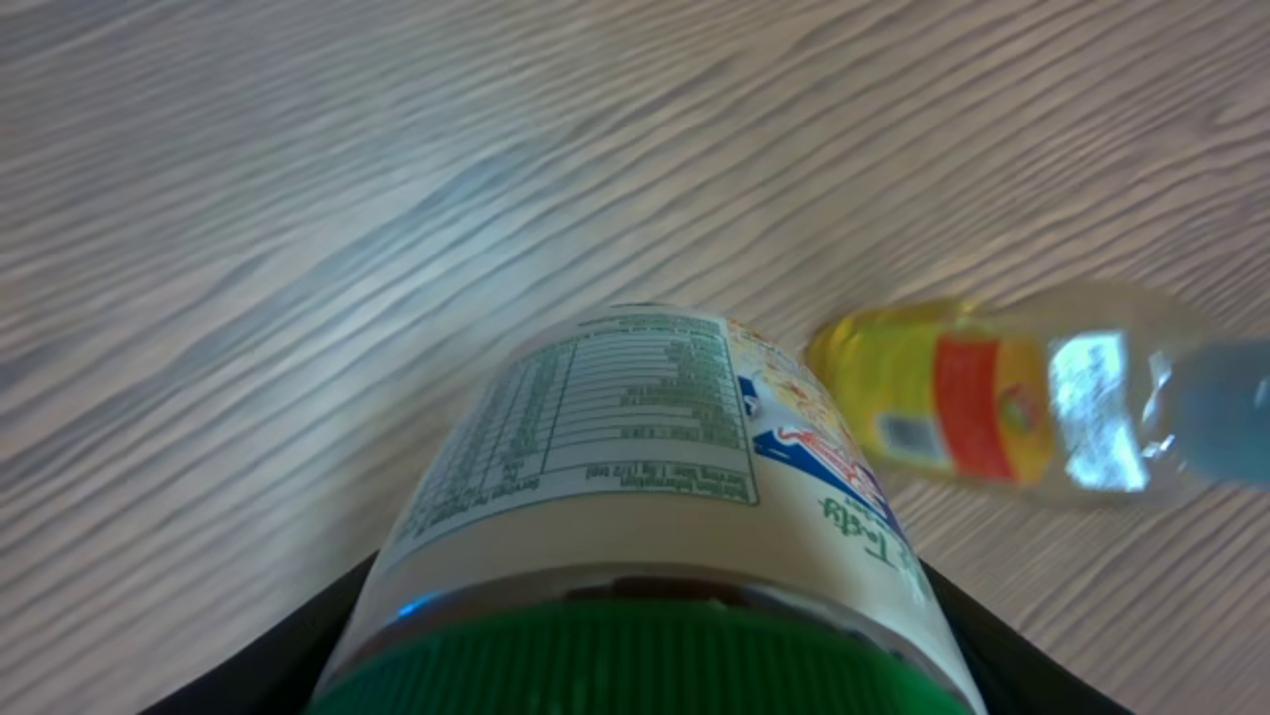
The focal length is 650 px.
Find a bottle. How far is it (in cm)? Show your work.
Position in the image: (1038, 396)
Edges: (1038, 294), (1038, 497)
Size in the image = 497 − 294 = 203 px
True size ≈ 5.4 cm
Distance from the camera = focal length × true size / size in the image = 650 × 5.4 / 203 = 17.3 cm
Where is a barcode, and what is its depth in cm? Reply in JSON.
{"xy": [909, 433], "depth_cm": 20.9}
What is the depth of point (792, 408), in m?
0.08
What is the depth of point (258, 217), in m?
0.22
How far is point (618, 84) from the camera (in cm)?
25.0
